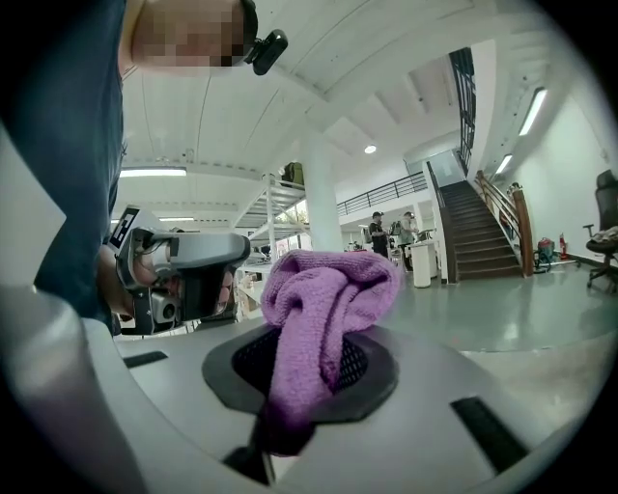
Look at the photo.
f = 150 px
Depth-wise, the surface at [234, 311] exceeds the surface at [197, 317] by 1.24 meters.
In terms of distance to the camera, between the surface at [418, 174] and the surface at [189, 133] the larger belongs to the surface at [418, 174].
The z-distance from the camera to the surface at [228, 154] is 2.04 meters.
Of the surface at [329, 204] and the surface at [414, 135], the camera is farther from the surface at [414, 135].
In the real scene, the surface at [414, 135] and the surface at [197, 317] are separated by 7.99 meters, point to point.
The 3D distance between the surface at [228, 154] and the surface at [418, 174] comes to 7.04 meters.
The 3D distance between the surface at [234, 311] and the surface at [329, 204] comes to 1.52 meters.
